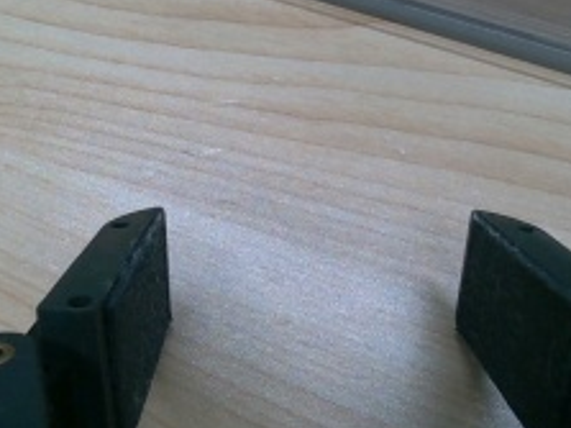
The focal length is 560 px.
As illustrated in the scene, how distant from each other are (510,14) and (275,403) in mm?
118

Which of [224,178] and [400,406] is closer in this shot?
[400,406]

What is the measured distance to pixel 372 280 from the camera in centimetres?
11.1

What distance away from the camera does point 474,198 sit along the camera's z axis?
0.399 ft

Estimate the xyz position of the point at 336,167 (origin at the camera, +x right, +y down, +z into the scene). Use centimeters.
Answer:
(1.1, -1.0, 12.5)

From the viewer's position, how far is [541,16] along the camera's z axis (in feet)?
0.49

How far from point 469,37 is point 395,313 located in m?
0.08

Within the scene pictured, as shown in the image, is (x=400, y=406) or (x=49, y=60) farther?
(x=49, y=60)

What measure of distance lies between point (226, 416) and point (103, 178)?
0.06 metres

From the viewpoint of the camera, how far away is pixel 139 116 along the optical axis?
0.430 ft

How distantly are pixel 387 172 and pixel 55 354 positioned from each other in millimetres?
83

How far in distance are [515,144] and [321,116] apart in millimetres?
45

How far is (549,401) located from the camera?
68 millimetres

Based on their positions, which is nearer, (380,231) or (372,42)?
(380,231)

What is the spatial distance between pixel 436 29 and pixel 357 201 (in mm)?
58

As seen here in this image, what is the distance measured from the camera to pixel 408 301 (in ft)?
0.36

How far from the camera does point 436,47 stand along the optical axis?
0.14 m

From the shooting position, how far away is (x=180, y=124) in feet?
0.43

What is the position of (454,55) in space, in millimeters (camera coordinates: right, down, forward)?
(43, -40, 144)

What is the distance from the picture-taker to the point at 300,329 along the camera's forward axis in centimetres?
10.5

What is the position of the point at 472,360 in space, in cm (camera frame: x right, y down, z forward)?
(3.5, 2.7, 10.3)

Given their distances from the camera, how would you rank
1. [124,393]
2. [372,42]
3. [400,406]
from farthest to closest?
[372,42]
[400,406]
[124,393]

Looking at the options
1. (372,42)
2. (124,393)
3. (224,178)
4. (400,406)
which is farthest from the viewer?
(372,42)
